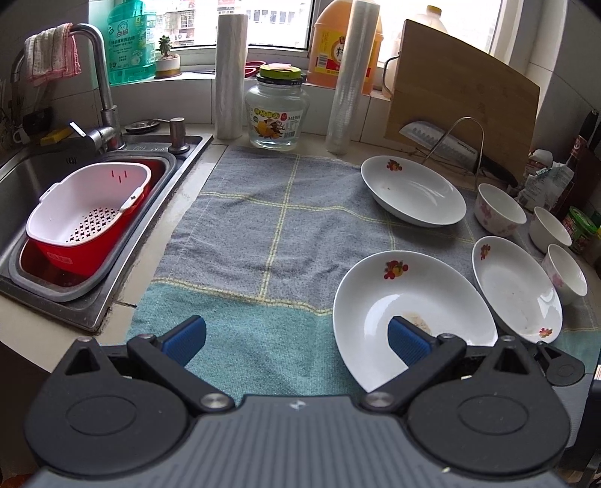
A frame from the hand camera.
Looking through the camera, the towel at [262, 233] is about 32.5 centimetres away.
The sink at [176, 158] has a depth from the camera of 44.4 centimetres.
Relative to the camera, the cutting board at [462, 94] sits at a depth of 39.9 centimetres.
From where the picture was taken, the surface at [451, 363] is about 7.5 centimetres away.
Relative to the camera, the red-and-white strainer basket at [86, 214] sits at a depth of 40.3 centimetres.
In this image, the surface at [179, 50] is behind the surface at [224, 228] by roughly 18.6 centimetres.
